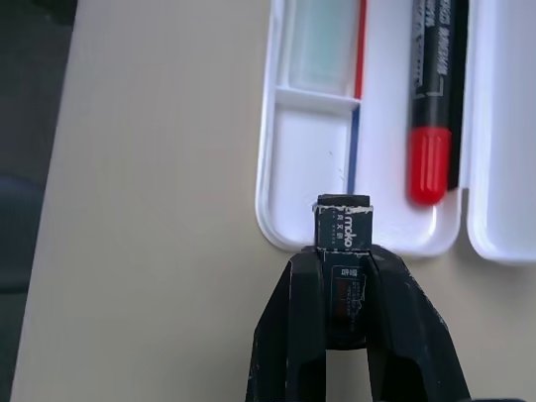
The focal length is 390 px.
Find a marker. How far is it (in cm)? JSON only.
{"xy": [432, 29], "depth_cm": 17.0}
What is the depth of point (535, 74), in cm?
15.5
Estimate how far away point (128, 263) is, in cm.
15.3
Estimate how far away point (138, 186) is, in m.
0.155
